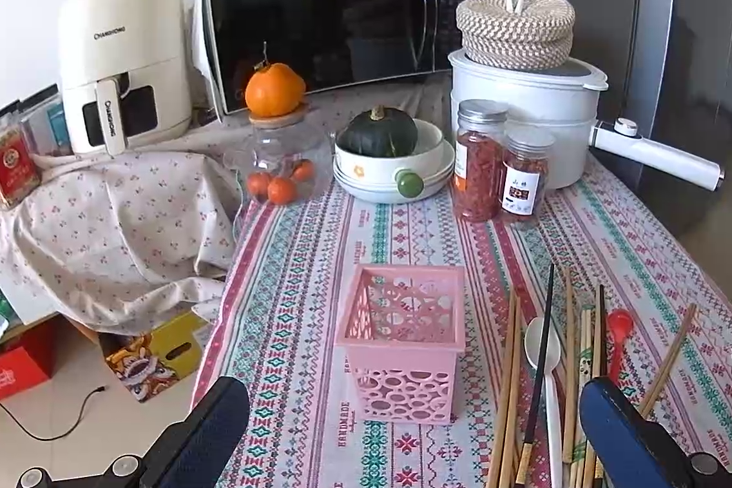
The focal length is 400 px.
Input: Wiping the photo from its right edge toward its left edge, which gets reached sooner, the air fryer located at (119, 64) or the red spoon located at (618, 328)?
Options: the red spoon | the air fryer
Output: the red spoon
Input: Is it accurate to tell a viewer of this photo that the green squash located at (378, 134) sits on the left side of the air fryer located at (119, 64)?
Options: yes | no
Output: no
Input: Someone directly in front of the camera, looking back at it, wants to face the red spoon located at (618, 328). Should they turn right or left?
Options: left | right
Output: left
